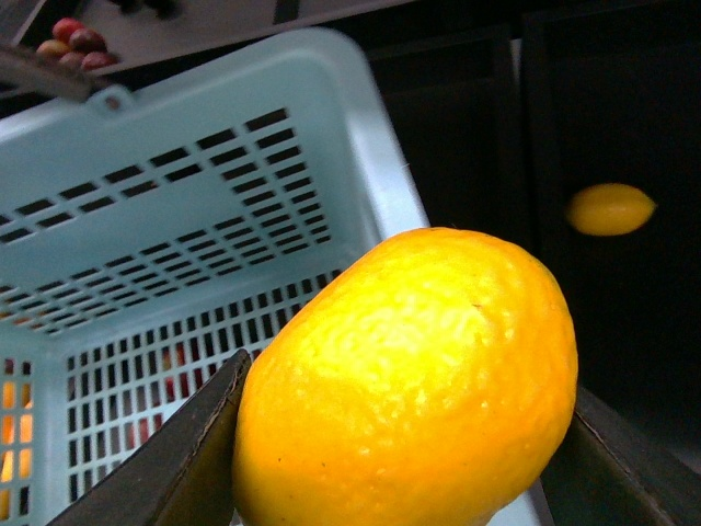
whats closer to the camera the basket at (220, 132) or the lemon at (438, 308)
lemon
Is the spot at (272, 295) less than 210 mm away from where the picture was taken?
no
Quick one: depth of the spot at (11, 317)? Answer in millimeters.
347
